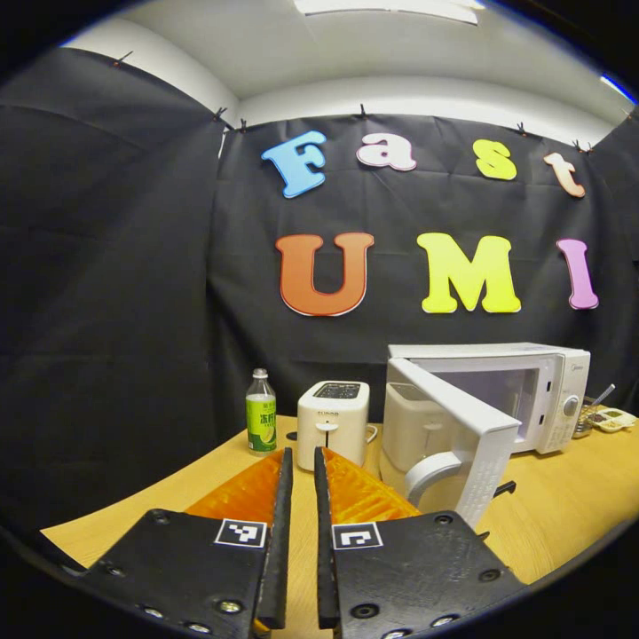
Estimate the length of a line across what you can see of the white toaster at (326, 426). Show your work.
Physical size ≈ 11.9 cm
Edge pixels: (297, 425), (367, 428)
Size in the image = √((367 − 297)² + (428 − 425)²) = 70 px
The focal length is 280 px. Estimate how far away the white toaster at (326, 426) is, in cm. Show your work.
Depth = focal length × physical size / size in the image = 280 × 11.9 / 70 = 47.6 cm
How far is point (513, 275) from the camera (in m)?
0.767
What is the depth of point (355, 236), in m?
0.869
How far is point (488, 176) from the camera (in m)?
0.801
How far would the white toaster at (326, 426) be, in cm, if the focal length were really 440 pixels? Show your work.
Depth = focal length × physical size / size in the image = 440 × 11.9 / 70 = 74.8 cm
